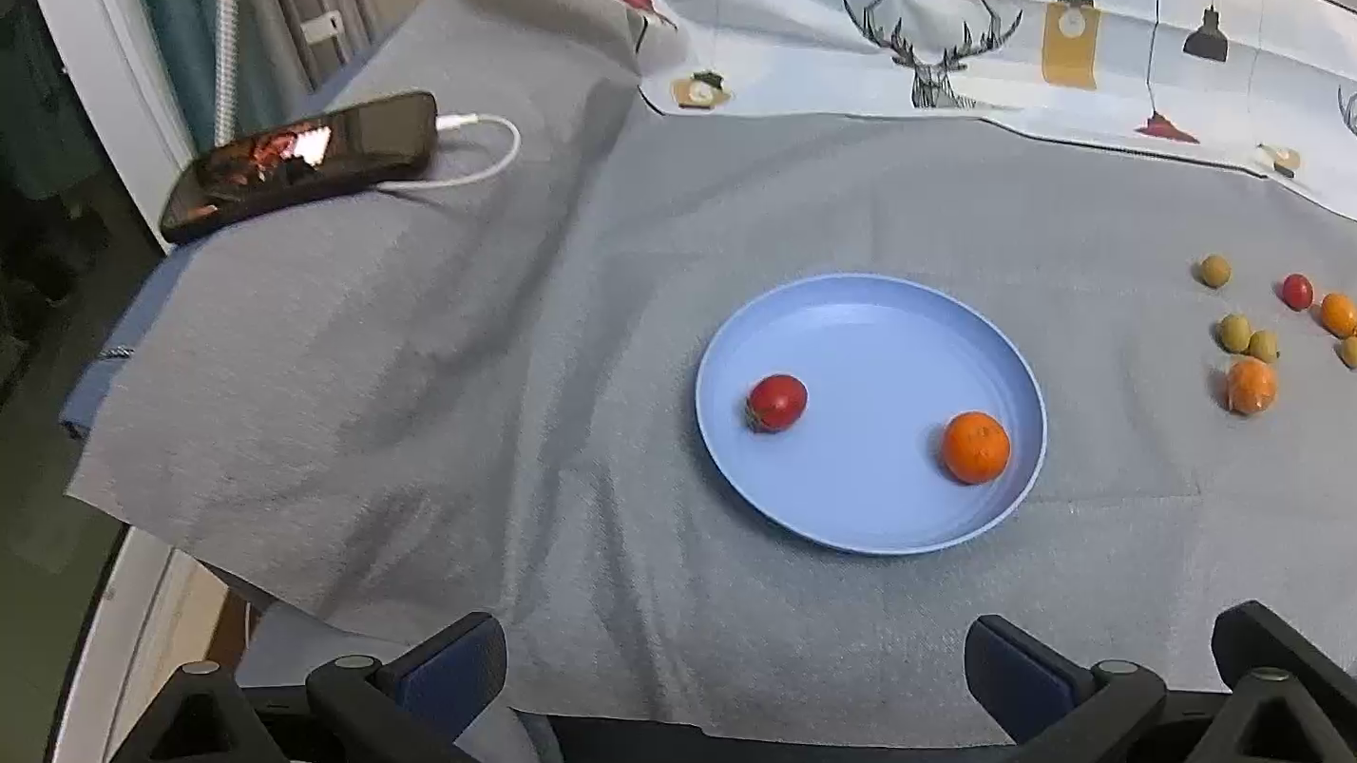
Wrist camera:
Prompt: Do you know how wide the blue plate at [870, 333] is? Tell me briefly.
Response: Maybe 19.8 centimeters.

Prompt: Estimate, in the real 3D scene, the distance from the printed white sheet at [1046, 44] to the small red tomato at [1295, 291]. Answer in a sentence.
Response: I'd say 36.5 centimeters.

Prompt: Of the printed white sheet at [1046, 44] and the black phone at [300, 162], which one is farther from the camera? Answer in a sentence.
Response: It's the printed white sheet.

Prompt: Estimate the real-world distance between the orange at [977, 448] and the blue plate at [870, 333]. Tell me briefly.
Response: Just about 11.1 centimeters.

